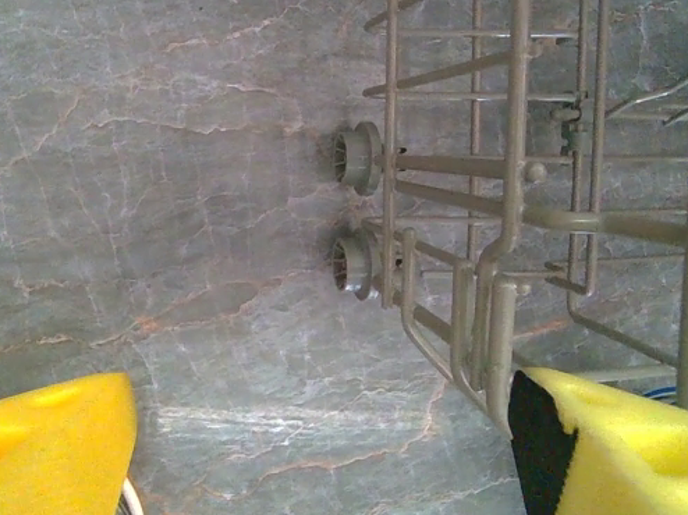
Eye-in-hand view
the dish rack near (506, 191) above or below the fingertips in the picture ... above
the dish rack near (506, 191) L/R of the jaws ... right
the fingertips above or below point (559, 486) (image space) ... above
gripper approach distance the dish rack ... 0.051m
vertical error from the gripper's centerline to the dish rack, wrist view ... up 0.015m
